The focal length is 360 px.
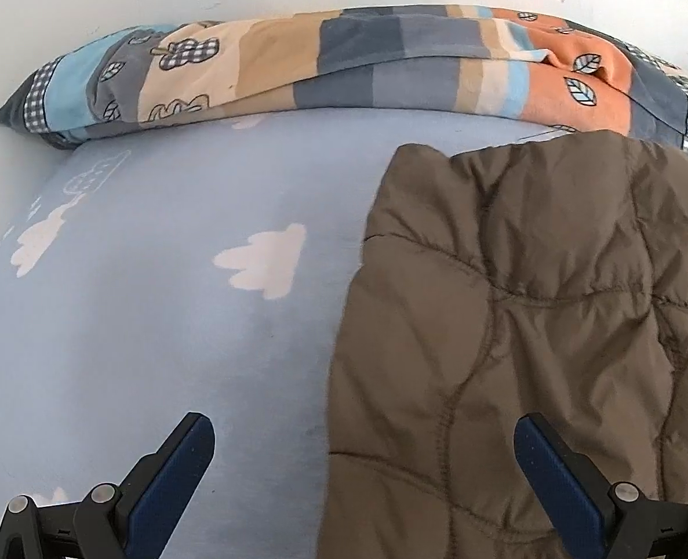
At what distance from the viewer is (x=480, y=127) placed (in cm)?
39.3

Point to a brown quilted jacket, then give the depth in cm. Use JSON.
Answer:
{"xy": [570, 331], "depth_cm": 11.3}

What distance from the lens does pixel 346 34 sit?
38.1 cm

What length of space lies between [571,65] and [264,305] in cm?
46.3

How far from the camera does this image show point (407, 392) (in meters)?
0.11

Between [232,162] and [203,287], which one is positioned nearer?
[203,287]

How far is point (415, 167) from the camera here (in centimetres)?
14.9

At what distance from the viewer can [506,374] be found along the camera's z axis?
0.11 meters

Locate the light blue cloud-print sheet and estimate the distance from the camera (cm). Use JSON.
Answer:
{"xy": [164, 302], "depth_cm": 24.9}

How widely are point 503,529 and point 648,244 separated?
123 mm

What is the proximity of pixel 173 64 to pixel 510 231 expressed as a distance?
1.633 ft

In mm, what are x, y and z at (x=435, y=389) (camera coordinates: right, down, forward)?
(29, 35, 109)

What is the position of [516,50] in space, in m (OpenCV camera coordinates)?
(0.207, -0.293, 0.341)

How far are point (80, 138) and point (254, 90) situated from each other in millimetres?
402

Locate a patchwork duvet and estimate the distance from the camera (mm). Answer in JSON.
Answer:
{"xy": [367, 59], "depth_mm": 379}

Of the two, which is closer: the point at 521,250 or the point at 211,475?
the point at 521,250

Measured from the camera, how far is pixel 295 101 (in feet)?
1.41

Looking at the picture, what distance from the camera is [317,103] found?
0.43 metres

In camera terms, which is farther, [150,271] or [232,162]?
[232,162]

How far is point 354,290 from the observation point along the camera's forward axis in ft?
0.44
